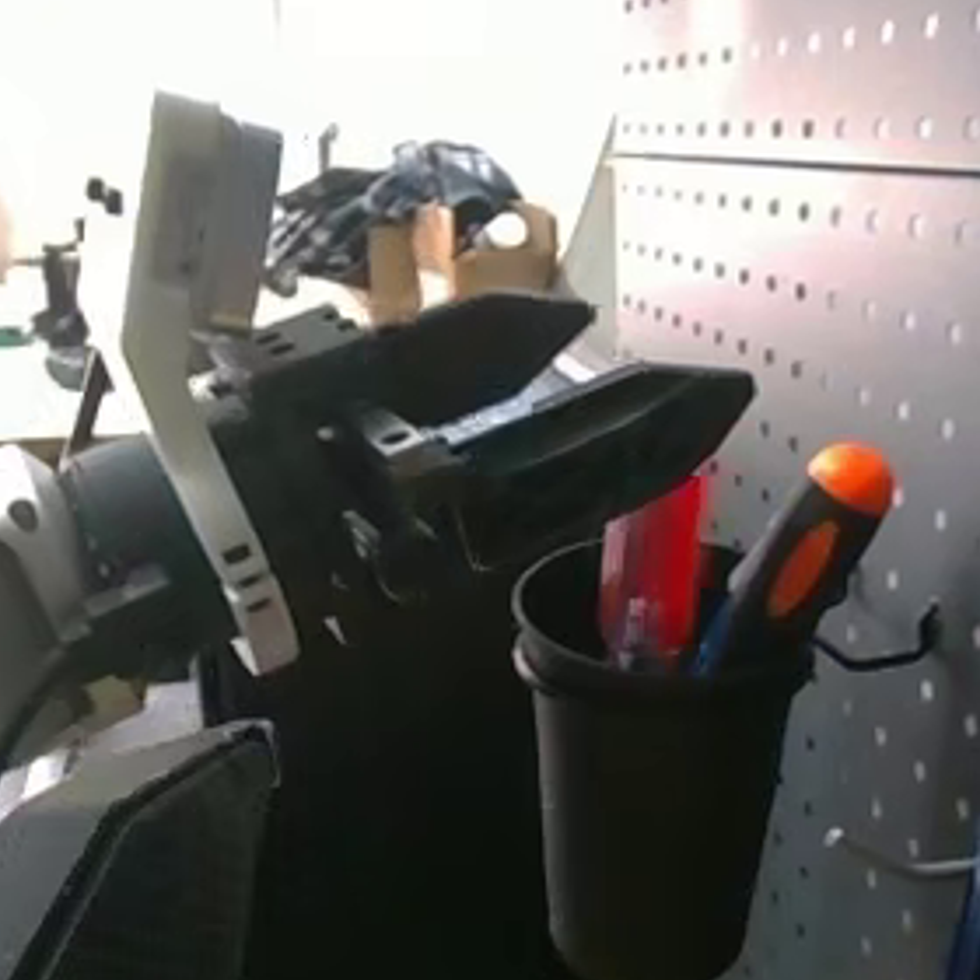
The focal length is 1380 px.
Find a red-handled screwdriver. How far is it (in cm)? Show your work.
Location: (810, 547)
Edges: (730, 669), (879, 452)
Apparent size = sqrt((879 - 730)**2 + (669 - 452)**2) = 263 px
True size ~ 7.0 cm
Depth = focal length * true size / apparent size = 1380 * 7.0 / 263 = 36.7 cm
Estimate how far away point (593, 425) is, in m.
0.276
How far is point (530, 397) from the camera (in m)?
0.283
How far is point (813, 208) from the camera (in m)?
0.429
